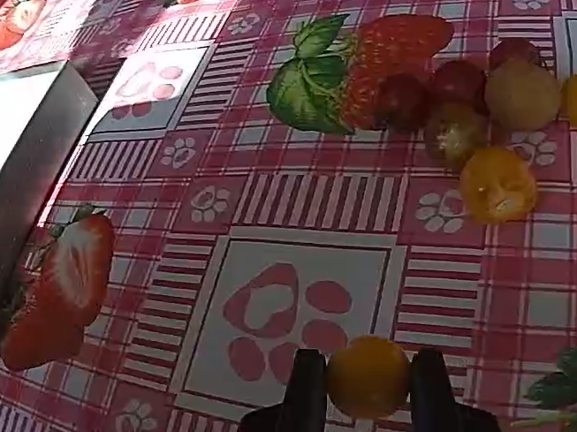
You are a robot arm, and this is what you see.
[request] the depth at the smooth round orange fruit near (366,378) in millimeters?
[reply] 117
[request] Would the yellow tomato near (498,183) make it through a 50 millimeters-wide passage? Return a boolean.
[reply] true
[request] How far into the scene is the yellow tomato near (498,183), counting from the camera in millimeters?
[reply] 164
